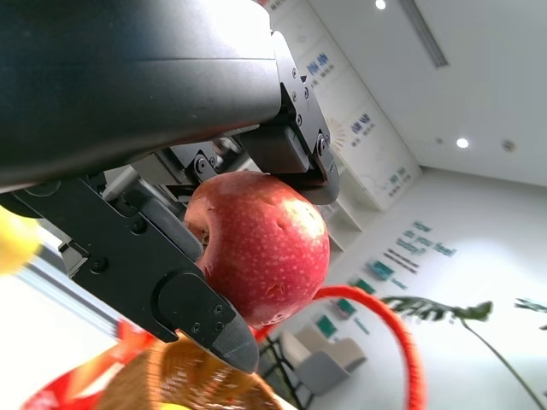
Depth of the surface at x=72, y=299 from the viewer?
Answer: 354 mm or so.
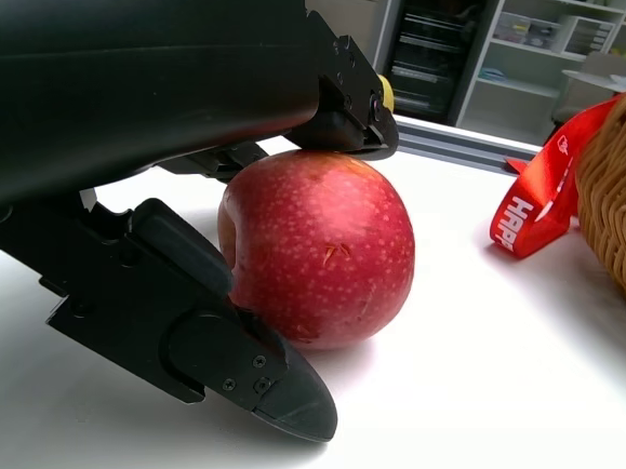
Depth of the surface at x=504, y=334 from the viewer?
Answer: 165 mm or so.
